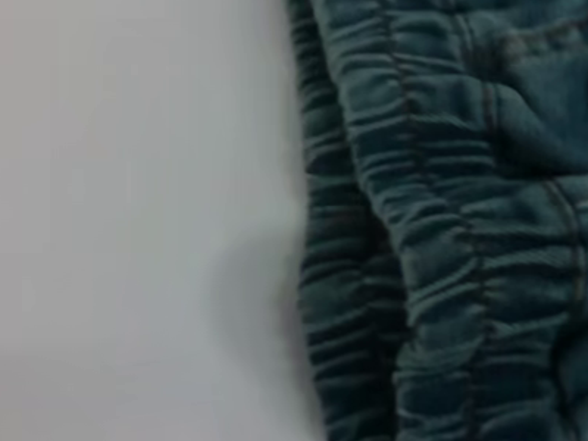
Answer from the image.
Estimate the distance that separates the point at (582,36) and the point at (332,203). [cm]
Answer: 9.9 cm
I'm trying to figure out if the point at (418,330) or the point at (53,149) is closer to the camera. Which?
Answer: The point at (418,330)
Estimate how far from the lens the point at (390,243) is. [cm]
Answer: 24.9 cm
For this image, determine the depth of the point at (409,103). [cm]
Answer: 25.9 cm
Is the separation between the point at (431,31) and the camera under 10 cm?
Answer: No
